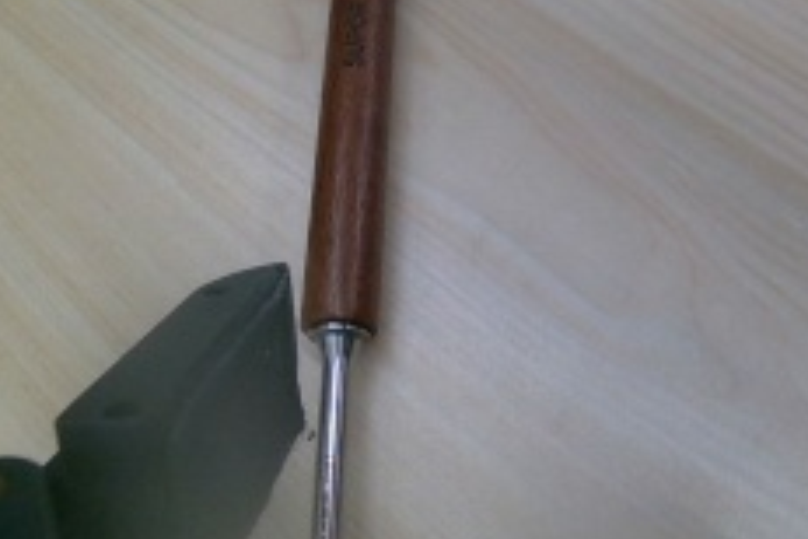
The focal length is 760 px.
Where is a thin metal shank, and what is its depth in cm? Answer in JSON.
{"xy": [337, 337], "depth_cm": 16.4}
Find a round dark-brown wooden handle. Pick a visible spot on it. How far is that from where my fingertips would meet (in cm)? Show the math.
Where the fingertips would meet: pixel (569, 302), depth ≈ 11.2 cm
Round dark-brown wooden handle: pixel (344, 264), depth ≈ 16.7 cm
Ahead = object depth - fingertip depth = 16.7 - 11.2 = 5.5 cm
Right of the fingertips ≈ -4.5 cm
Down from the fingertips ≈ -0.5 cm
Straight-line distance = sqrt(ahead^2 + right^2 + down^2) = sqrt(5.5^2 + (-4.5)^2 + (-0.5)^2) = 7.1 cm
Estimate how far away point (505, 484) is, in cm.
16.1
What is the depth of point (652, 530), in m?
0.156
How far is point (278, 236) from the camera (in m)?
0.189
